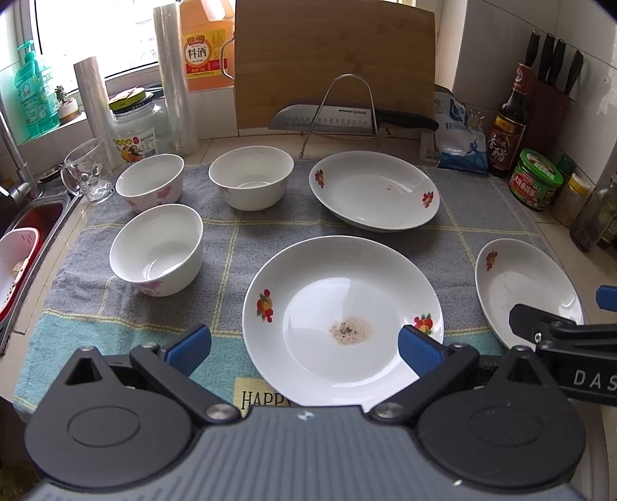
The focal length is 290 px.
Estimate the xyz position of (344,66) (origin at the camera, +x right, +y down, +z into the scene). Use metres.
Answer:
(0.065, -0.321, 0.396)

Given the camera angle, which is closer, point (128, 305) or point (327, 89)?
point (128, 305)

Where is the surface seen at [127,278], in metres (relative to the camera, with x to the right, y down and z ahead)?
(-0.169, 0.018, 0.235)

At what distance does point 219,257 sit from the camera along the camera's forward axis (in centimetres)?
32.4

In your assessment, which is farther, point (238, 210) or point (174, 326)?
point (238, 210)

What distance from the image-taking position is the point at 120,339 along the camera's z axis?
24.3cm

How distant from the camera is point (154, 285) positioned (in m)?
0.245

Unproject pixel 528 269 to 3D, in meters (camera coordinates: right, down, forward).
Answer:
(0.303, 0.013, 0.303)

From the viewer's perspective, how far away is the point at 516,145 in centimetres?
41.5

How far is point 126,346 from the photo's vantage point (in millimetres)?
242

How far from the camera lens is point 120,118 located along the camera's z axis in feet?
1.259

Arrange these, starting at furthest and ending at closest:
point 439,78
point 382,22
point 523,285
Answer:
point 439,78 > point 382,22 > point 523,285

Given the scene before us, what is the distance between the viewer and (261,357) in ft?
0.727

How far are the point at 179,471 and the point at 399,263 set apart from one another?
0.277 m

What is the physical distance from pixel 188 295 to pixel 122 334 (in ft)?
0.283

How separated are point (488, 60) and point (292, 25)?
1.317 feet

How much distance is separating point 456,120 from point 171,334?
0.578 m

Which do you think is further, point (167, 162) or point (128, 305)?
point (167, 162)

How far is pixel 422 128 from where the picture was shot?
0.450 meters

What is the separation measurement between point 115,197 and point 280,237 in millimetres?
306

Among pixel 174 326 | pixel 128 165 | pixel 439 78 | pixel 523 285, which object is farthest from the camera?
pixel 439 78

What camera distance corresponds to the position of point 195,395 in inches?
2.62

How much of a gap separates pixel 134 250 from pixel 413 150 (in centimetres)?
51.7
